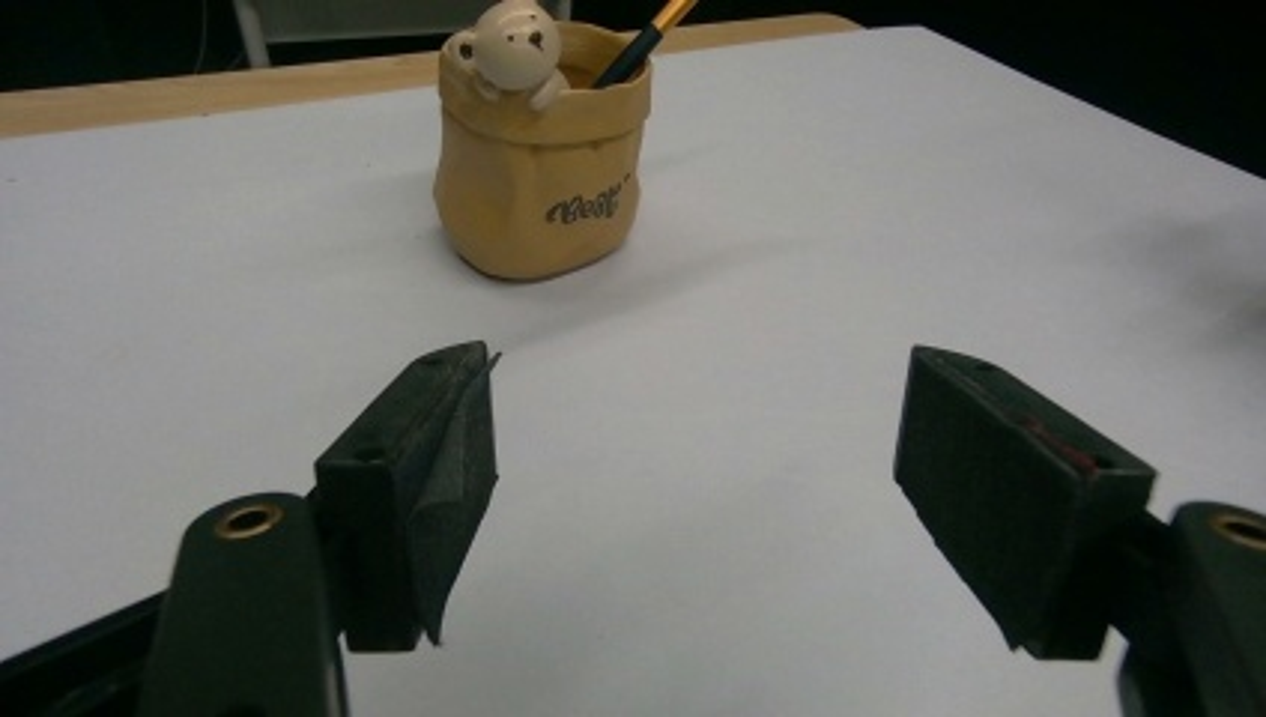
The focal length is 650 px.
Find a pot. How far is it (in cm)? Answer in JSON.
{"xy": [541, 150], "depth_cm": 22.6}
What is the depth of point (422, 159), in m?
0.324
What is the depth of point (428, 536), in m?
0.075
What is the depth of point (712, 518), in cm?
19.7
